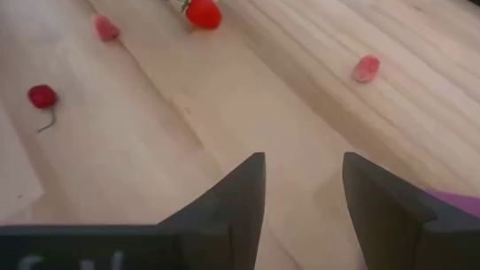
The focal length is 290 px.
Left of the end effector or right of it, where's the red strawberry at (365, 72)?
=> Right, no doubt.
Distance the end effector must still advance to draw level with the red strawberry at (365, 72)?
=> That'd be 217 mm.
